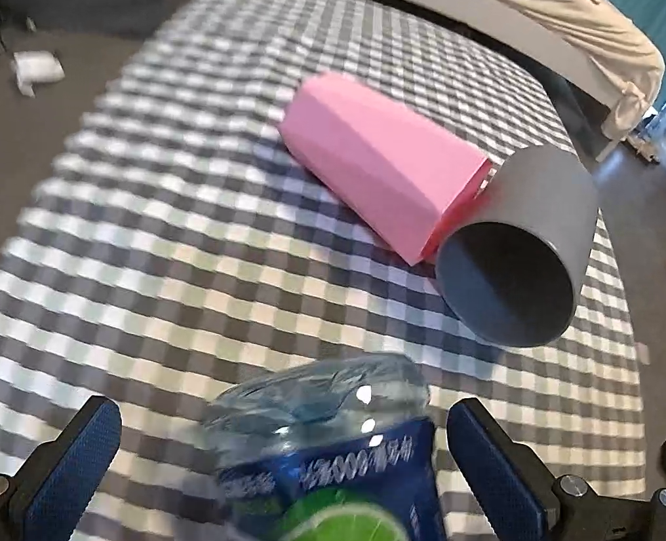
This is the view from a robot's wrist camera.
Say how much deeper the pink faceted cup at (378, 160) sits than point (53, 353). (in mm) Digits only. 37
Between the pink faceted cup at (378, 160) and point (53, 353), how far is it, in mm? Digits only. 158
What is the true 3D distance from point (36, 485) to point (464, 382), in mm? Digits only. 173
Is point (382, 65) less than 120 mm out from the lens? no
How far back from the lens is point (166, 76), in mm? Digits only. 227
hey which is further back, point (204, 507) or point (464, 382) point (464, 382)
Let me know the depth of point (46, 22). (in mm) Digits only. 525
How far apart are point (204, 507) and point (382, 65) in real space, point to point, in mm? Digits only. 326
